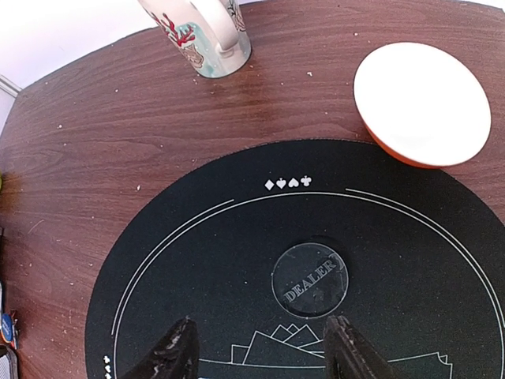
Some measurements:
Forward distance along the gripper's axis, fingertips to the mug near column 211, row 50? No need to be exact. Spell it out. Two hundred twenty-one millimetres.
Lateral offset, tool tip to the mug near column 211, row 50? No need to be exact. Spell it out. Forty-eight millimetres left.
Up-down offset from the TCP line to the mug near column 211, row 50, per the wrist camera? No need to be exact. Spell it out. One hundred seventeen millimetres up.
